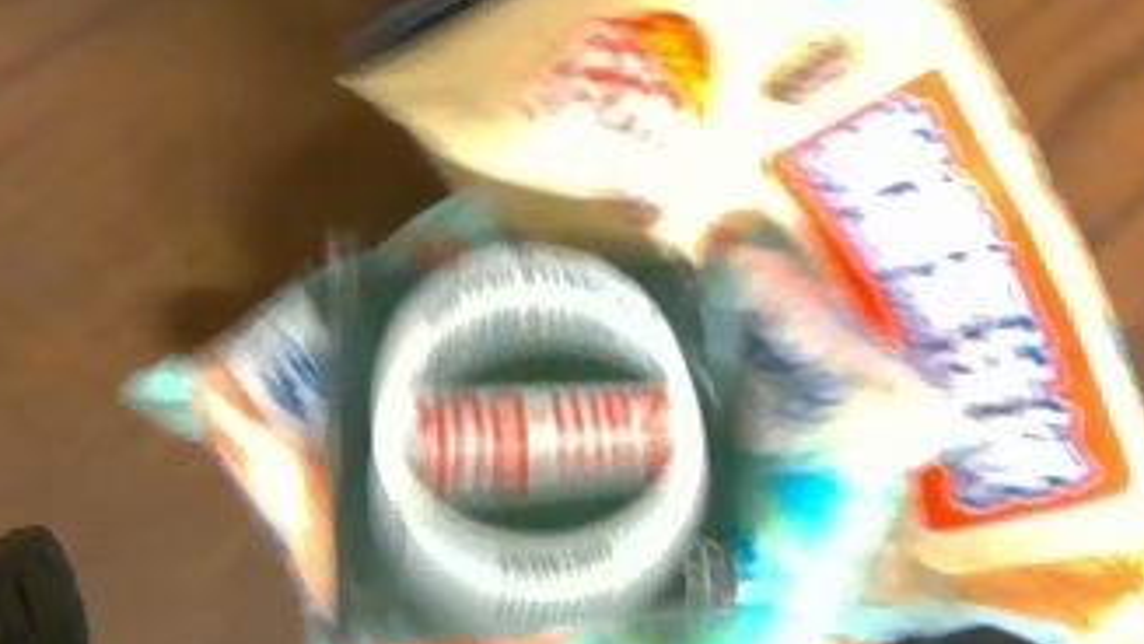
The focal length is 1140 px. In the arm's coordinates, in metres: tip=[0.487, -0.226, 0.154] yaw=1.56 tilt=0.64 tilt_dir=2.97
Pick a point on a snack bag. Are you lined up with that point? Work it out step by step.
Snack bag: at (704, 71)
Spot straight below the gripper: (566, 523)
Gap right in the image ~ 0.025 m
Gap up in the image ~ 0.080 m
Image right, in the arm's axes = (cos(yaw), sin(yaw)) = (cos(1.56), sin(1.56)) = (0.011, 1.000)
Image up, in the arm's axes = (-sin(yaw), cos(yaw)) = (-1.000, 0.011)
Move = gap right * image right + gap up * image up = 0.025 * (0.011, 1.000) + 0.080 * (-1.000, 0.011) = (-0.080, 0.026) m
Goal = tip + move = (0.487, -0.226) + (-0.080, 0.026) = (0.407, -0.200) m
Distance to move = sqrt((-0.080)**2 + 0.026**2) = 0.084 m
Lined up (within 0.02 m)? 0.084 >= 0.02, so no
